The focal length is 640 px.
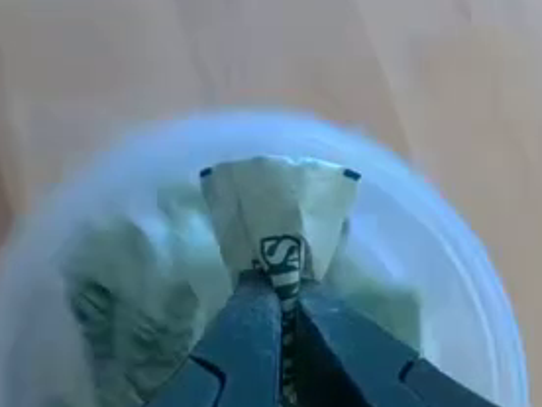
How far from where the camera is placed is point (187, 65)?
227mm

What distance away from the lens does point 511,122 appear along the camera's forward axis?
245 millimetres

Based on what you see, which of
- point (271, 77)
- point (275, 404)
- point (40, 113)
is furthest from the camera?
point (271, 77)

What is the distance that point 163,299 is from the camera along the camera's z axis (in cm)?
11.7

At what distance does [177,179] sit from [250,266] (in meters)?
0.025

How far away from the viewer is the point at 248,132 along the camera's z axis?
135 millimetres

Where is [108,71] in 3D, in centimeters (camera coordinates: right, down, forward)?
(-5.8, -4.6, 22.1)

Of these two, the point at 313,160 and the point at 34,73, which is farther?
the point at 34,73

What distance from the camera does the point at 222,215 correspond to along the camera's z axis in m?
0.122

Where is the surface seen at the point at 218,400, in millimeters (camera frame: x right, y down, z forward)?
(-5, 20, 65)

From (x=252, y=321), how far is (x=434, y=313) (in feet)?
0.182

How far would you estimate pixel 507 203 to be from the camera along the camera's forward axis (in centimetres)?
23.6

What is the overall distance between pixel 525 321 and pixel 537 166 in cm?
5.8

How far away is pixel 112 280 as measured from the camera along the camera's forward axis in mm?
119

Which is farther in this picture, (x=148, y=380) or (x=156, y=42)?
(x=156, y=42)

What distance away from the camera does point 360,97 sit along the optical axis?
0.236 m

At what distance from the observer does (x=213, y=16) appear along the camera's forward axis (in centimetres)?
23.5

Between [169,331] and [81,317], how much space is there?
0.69 inches

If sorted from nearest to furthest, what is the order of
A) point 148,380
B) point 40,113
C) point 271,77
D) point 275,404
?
point 275,404
point 148,380
point 40,113
point 271,77

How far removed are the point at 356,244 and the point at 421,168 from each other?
114 millimetres

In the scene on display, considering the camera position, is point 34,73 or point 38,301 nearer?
point 38,301

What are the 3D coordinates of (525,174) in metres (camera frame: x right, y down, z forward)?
(0.092, -0.011, 0.240)

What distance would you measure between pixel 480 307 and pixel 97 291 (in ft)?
0.255
